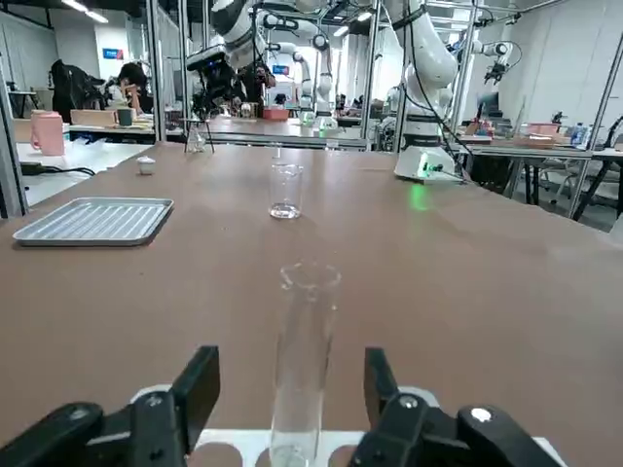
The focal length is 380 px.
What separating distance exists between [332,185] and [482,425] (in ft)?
3.376

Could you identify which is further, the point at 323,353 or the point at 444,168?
the point at 444,168

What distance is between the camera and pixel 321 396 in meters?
0.129

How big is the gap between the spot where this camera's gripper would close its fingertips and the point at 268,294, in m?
0.318

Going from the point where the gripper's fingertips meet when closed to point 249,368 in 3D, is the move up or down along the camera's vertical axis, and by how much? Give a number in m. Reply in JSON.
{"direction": "down", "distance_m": 0.066}

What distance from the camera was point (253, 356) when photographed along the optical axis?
14.03 inches

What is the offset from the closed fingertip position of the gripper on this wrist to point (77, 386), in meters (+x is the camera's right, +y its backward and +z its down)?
(-0.184, -0.150, 0.070)

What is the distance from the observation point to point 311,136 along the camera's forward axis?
2.586 meters

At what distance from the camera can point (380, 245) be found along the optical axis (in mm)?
654

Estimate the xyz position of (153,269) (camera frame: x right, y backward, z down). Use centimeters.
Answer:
(-21.9, -51.5, 4.3)

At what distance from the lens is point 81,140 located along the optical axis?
5.591 feet

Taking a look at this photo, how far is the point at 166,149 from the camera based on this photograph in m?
1.588

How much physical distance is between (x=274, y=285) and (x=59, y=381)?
250 mm

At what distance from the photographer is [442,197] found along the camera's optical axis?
1.050 m

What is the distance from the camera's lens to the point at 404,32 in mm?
1038

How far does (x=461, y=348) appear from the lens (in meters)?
0.386

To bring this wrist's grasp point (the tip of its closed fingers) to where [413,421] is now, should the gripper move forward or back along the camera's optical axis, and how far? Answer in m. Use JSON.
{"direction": "back", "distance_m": 0.062}

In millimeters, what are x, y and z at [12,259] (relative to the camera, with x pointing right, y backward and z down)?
(-416, -517, 28)

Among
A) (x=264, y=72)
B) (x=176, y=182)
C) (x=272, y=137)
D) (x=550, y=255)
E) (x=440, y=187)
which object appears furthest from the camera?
(x=272, y=137)

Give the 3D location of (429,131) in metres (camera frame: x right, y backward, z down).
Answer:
(0.380, -1.229, -0.350)

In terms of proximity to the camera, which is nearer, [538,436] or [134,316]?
[538,436]

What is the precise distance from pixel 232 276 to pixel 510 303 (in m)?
0.367

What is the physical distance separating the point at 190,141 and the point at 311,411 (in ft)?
5.305

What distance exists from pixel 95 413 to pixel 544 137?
3552 mm

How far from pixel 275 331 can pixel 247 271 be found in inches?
5.86

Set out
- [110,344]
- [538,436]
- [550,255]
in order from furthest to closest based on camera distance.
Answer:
[550,255] → [110,344] → [538,436]

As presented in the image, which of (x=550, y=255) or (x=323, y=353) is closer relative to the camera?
(x=323, y=353)
